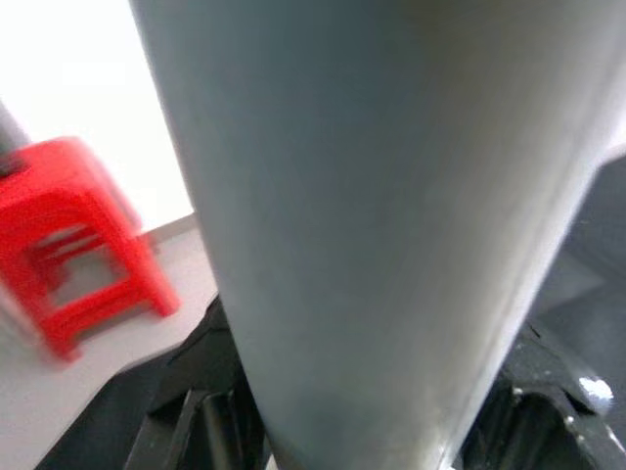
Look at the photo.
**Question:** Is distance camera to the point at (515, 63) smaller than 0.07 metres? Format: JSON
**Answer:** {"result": true}

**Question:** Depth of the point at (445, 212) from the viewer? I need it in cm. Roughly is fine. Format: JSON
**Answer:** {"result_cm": 4}

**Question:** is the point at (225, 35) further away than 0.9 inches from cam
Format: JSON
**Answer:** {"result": true}

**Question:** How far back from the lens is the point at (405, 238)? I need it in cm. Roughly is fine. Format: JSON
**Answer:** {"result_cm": 4}

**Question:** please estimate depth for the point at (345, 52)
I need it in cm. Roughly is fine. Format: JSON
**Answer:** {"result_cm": 3}

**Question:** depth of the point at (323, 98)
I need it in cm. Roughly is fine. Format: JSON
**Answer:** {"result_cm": 3}

